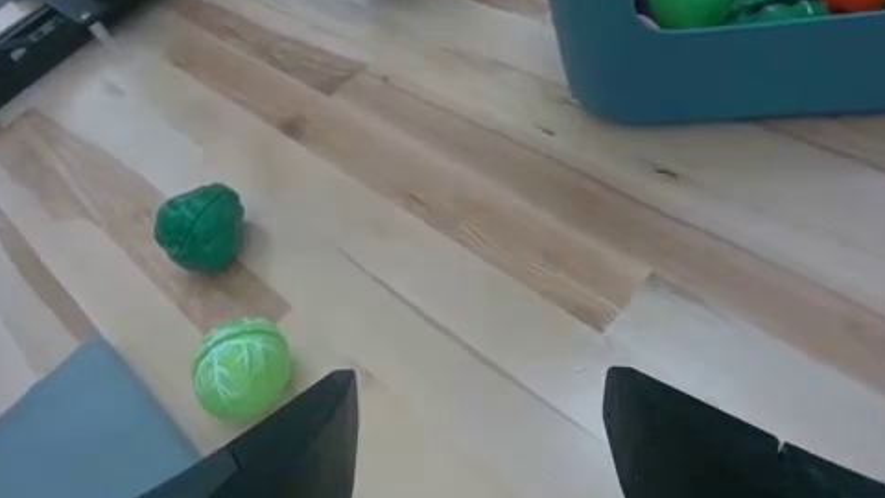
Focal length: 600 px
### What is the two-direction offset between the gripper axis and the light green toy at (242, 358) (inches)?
Shift 3.9 inches left and 3.0 inches down.

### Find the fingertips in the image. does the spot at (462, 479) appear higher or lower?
The spot at (462, 479) is lower in the image.

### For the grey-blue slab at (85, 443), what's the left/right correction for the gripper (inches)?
Just about 7.5 inches left.

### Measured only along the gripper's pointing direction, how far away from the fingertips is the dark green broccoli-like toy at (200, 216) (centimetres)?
24.1 centimetres ahead.

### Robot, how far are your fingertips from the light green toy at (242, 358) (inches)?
I'd put it at 8.0 inches.

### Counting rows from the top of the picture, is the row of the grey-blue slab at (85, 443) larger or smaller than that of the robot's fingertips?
The row number is larger for the grey-blue slab at (85, 443).

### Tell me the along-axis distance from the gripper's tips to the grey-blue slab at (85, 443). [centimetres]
About 16.7 centimetres.

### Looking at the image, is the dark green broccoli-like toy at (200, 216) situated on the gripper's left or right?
Left for the dark green broccoli-like toy at (200, 216).

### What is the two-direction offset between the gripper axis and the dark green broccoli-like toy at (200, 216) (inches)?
You'd move 5.6 inches left and 1.1 inches down.

